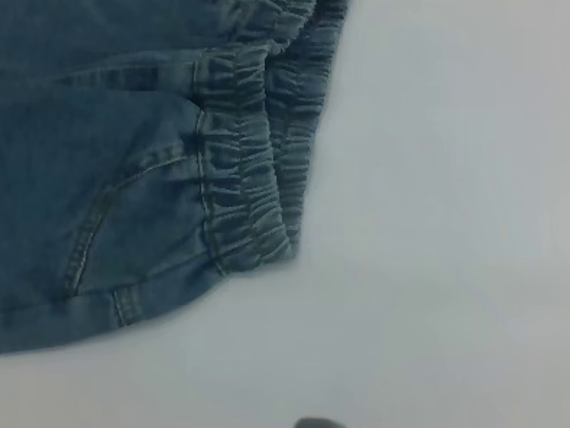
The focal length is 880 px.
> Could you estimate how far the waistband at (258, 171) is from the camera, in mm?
504
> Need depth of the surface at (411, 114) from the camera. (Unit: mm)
531
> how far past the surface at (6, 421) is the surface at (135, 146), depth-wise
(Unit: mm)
84
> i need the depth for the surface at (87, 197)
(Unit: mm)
503
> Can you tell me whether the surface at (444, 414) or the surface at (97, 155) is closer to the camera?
surface at (444, 414)
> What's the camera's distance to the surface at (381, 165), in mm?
511
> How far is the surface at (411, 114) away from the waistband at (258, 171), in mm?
100
